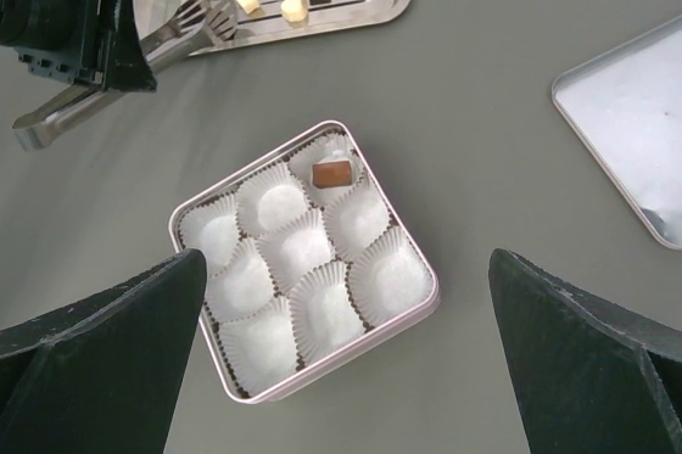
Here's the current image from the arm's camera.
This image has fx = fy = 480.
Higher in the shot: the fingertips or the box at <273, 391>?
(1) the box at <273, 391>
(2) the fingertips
2

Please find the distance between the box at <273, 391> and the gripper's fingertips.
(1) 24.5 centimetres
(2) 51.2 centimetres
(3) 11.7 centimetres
1

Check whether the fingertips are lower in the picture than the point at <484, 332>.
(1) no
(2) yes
1

